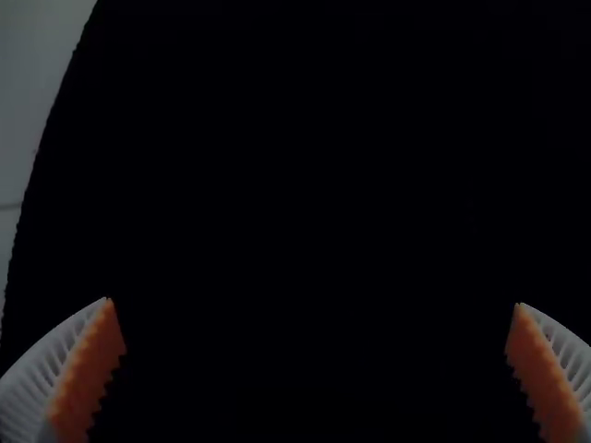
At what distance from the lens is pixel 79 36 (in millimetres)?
358

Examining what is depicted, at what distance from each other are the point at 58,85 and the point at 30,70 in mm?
49

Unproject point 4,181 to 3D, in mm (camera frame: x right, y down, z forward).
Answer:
(-208, -33, 273)

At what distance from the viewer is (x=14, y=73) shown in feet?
1.104

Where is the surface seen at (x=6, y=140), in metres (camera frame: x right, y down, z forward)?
(-0.223, -0.065, 0.294)

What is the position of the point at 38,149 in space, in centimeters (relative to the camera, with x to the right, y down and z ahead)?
(-18.0, -5.2, 27.7)

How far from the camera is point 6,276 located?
0.772ft

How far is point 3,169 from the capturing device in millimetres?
279

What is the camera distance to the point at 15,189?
0.885 feet

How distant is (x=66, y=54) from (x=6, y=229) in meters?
0.170

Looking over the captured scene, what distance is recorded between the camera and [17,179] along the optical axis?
10.80 inches

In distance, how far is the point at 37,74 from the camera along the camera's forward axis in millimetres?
333

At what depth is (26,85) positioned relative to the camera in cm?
32.6

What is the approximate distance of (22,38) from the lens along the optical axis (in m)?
0.367
